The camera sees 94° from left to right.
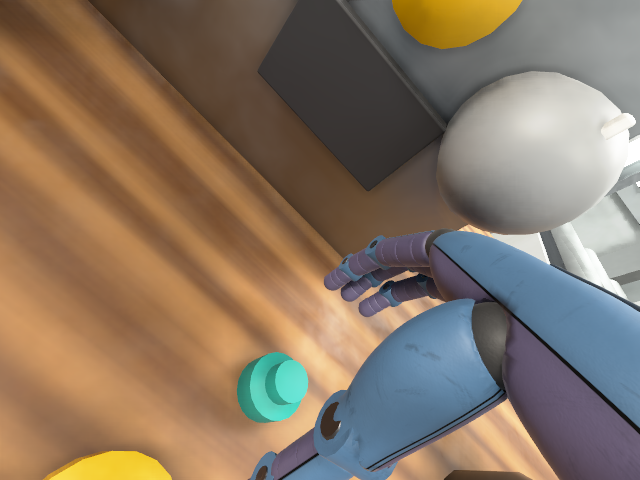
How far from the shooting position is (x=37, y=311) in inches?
5.86

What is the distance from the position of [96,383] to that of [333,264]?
0.207 meters

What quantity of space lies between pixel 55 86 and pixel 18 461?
0.226 m

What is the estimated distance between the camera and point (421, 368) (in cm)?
7.9

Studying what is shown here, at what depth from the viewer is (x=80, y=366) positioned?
0.490ft

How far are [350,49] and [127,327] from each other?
21.1 centimetres

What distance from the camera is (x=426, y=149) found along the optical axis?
227 mm

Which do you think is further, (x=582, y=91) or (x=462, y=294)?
(x=582, y=91)

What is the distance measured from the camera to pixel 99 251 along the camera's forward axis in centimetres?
17.8

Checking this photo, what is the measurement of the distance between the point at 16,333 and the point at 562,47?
1.058ft

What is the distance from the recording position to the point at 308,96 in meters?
0.208

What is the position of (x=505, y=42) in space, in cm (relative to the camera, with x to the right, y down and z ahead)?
(11.1, -11.8, 17.7)

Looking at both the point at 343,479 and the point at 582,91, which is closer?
the point at 343,479

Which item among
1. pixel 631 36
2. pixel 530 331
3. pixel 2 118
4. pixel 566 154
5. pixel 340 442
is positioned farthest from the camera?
pixel 2 118

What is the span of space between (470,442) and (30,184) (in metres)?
0.430

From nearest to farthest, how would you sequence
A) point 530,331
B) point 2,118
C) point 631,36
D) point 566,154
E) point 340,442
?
point 530,331, point 340,442, point 566,154, point 631,36, point 2,118

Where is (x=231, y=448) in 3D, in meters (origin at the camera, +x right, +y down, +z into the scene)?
(-0.052, 0.122, 0.174)

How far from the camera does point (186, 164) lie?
249 mm

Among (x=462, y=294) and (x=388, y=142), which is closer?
(x=462, y=294)

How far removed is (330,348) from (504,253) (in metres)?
0.190

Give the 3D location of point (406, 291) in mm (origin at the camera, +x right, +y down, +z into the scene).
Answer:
(59, 35, 201)

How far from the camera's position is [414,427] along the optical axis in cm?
8.0

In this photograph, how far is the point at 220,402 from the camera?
18.1 cm
